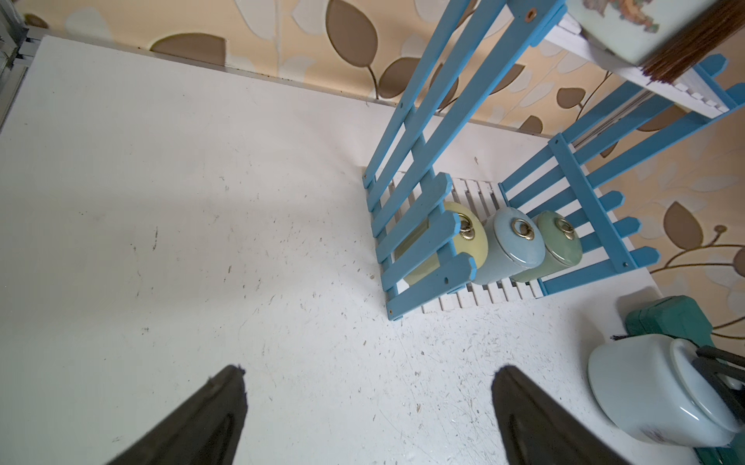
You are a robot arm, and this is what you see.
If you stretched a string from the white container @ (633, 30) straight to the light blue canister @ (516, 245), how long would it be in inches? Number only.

8.0

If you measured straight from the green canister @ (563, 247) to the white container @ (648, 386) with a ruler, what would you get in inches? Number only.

8.1

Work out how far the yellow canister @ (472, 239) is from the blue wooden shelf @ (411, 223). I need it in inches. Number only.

2.7

